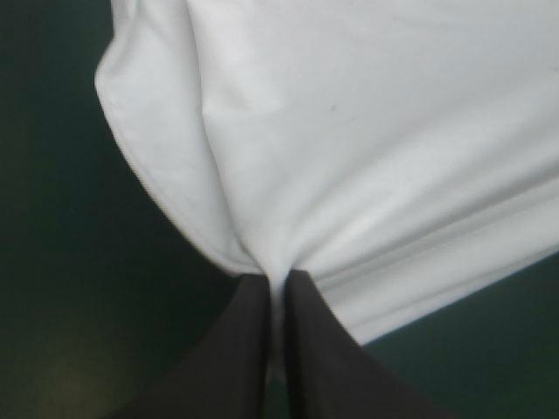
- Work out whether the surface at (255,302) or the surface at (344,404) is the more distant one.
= surface at (255,302)
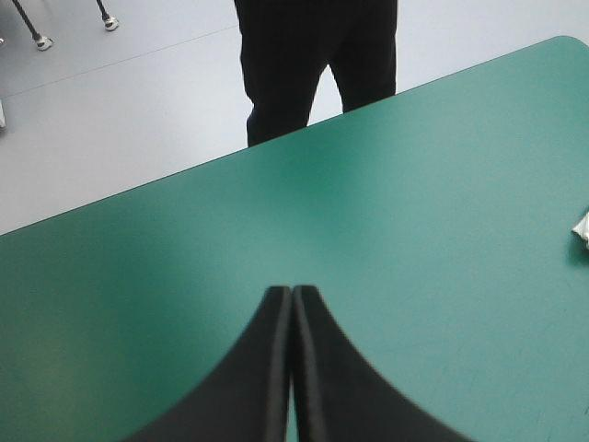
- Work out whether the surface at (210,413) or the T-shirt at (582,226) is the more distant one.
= T-shirt at (582,226)
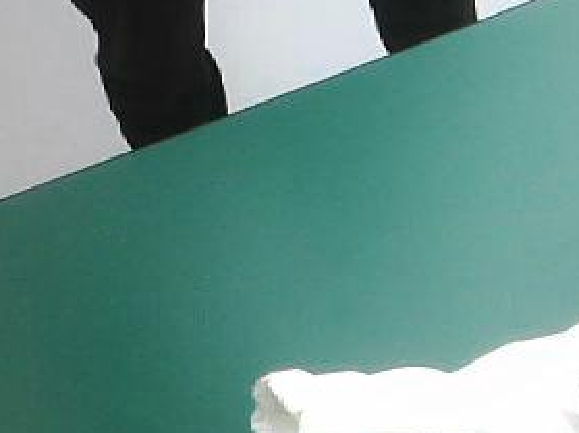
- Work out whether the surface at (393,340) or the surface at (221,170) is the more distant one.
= surface at (221,170)
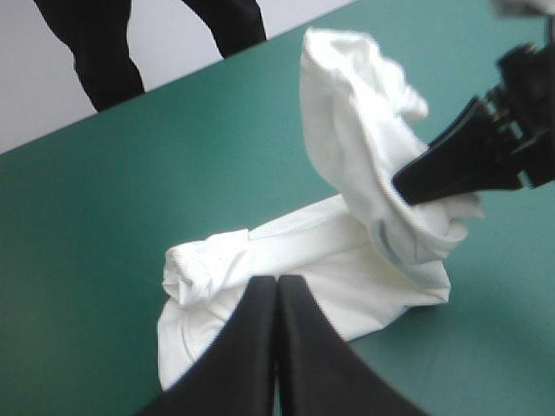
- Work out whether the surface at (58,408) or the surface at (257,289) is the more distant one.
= surface at (58,408)
